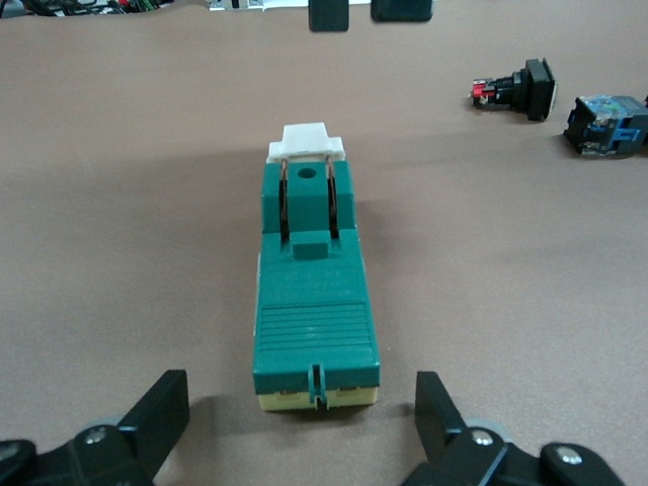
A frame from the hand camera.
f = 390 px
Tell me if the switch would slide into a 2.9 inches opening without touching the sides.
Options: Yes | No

Yes

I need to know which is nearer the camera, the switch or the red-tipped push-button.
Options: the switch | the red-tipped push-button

the switch

